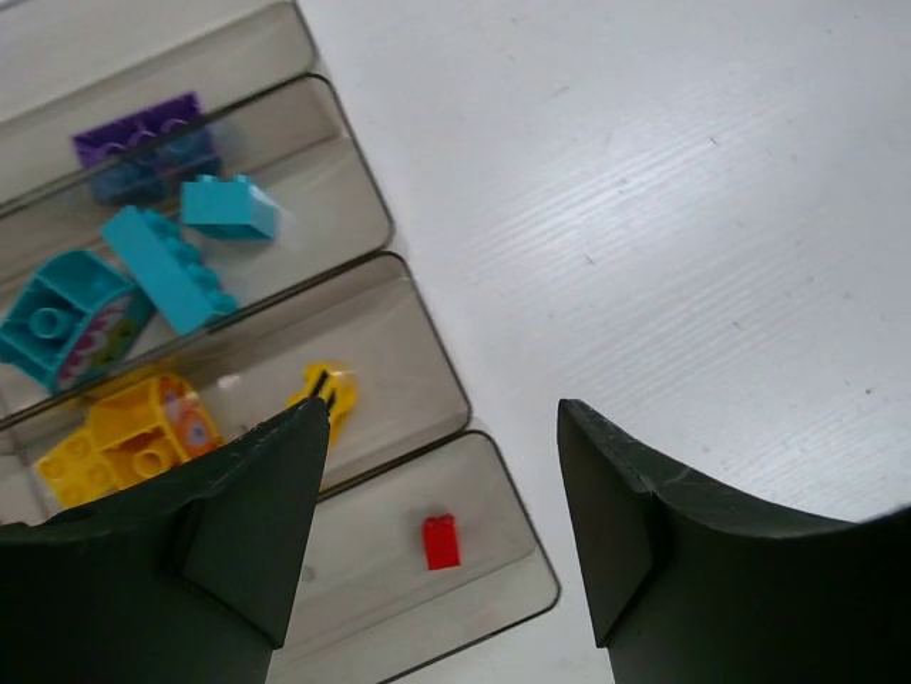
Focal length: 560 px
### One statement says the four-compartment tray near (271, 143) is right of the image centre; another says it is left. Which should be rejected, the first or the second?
the first

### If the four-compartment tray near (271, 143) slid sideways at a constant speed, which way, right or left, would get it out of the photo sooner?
left

